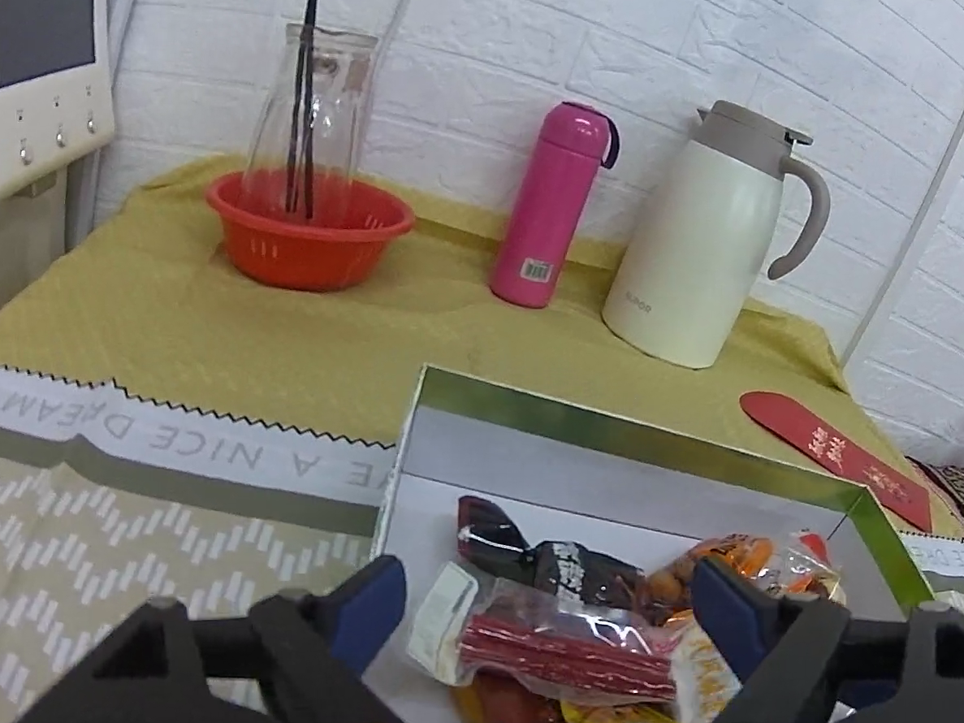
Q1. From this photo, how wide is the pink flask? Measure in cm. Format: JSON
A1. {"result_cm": 6.1}

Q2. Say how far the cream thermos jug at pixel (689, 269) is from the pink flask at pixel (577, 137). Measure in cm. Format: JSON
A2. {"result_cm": 16.1}

